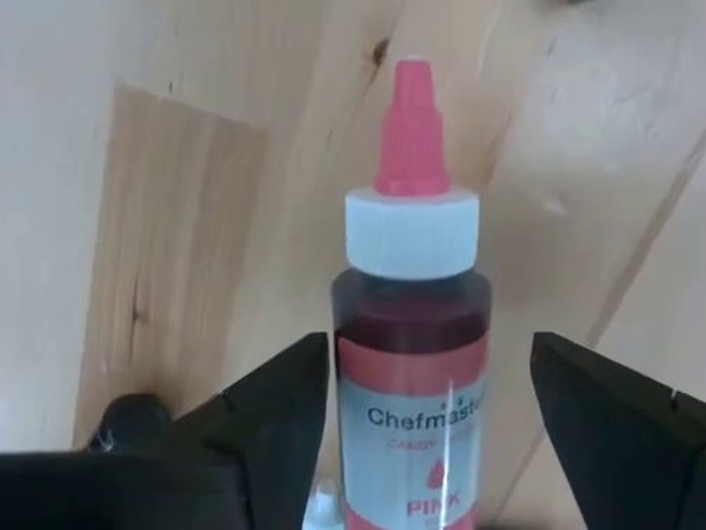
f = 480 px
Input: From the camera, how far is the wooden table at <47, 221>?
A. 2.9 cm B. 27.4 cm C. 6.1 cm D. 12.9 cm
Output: D.
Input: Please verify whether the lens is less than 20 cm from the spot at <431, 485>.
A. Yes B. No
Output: A.
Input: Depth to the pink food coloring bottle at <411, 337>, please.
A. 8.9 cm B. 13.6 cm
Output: A.
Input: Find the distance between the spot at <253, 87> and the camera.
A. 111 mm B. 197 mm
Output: A.
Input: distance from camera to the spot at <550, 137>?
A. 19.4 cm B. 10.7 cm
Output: B.
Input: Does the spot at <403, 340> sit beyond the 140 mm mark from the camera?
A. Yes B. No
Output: B.
